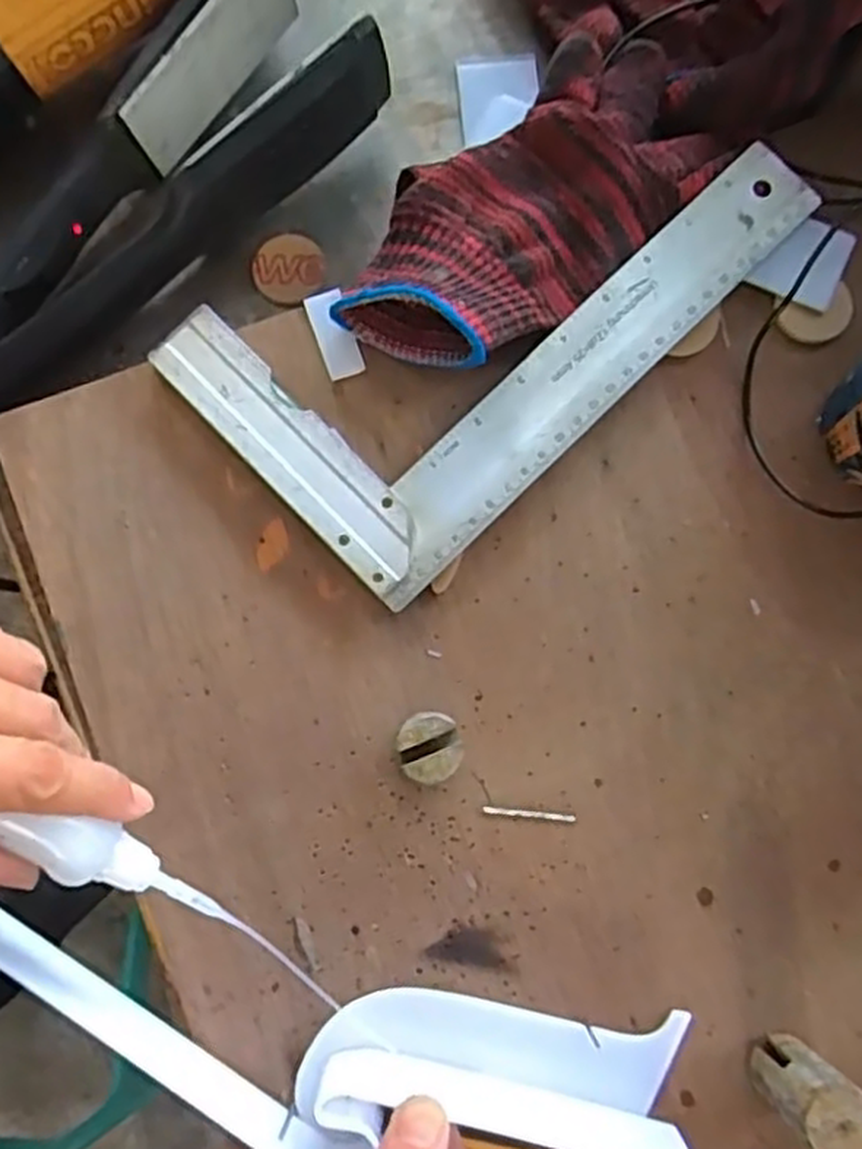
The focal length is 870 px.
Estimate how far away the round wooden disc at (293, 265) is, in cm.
40.2
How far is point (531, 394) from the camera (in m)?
0.368
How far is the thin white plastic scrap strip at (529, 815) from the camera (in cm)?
34.7
